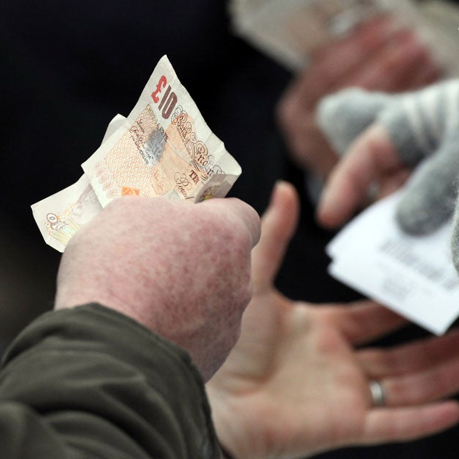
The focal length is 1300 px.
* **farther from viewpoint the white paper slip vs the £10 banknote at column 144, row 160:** The white paper slip.
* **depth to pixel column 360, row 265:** 83 cm.
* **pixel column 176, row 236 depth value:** 55 cm.
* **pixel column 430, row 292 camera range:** 80 cm.
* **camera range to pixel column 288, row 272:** 109 cm.
